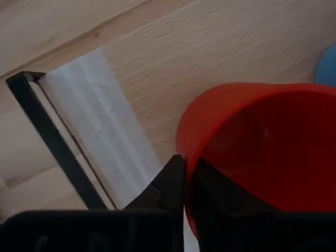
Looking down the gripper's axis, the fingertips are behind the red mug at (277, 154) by 4.5 cm.
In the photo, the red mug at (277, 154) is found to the right of the gripper.
